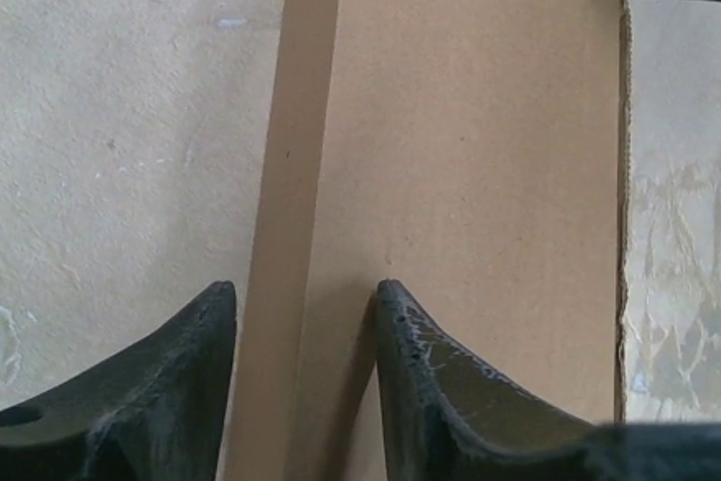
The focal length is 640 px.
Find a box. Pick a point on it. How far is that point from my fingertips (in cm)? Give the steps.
Where the fingertips would meet: at (305, 298), depth ~ 14.8 cm
Box: at (448, 147), depth ~ 16.5 cm
Ahead = object depth - fingertip depth = 16.5 - 14.8 = 1.7 cm
Right of the fingertips ~ 3.6 cm
Down from the fingertips ~ -3.6 cm
Straight-line distance = sqrt(ahead**2 + right**2 + down**2) = sqrt(1.7**2 + 3.6**2 + (-3.6)**2) = 5.4 cm
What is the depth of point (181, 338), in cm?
10.6
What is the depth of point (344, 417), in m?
0.142
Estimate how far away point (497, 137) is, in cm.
17.1
